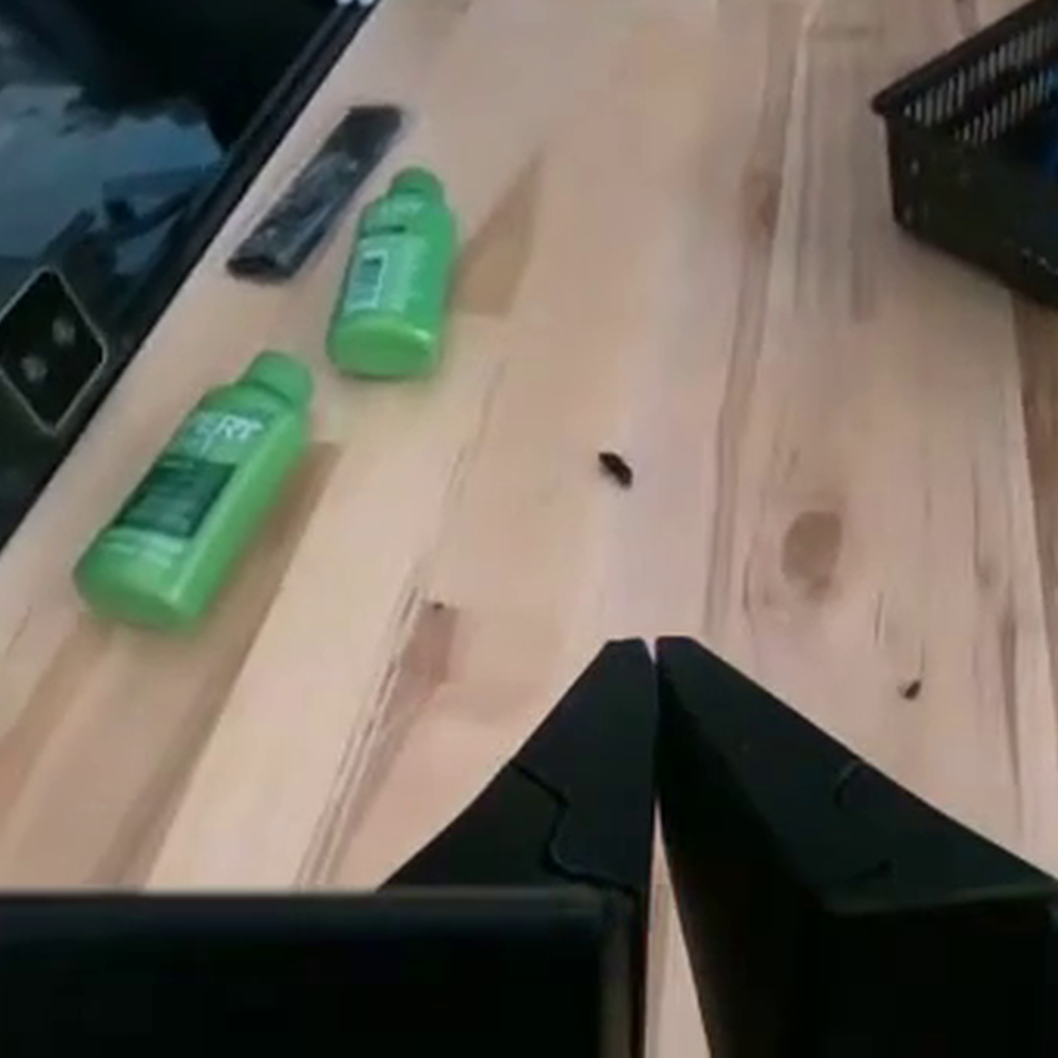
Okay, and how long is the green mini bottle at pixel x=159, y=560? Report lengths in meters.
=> Approximately 0.100 metres.
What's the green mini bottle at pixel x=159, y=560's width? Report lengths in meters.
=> Approximately 0.037 metres.
